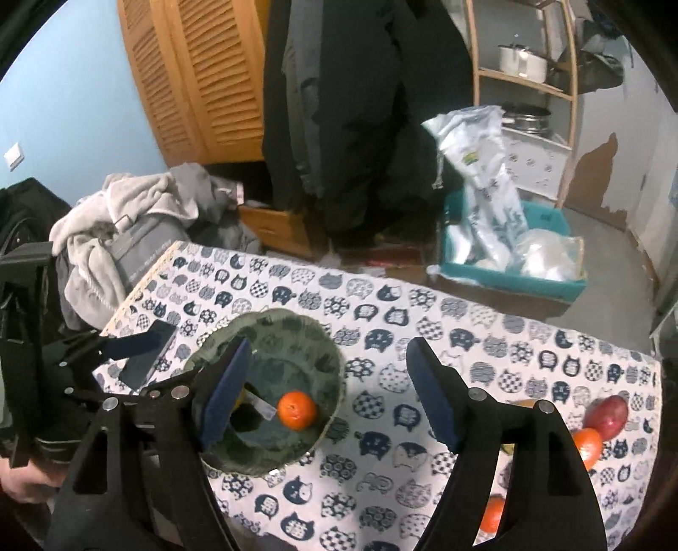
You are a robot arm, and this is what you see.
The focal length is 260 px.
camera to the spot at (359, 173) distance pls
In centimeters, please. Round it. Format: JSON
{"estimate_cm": 54}
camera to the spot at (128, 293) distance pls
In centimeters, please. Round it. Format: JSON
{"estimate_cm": 52}
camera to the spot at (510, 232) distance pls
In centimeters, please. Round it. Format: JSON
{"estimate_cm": 45}
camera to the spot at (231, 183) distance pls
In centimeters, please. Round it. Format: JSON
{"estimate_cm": 96}
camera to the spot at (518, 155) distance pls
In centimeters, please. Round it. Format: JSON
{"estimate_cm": 49}
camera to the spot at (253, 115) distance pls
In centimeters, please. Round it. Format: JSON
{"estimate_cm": 64}
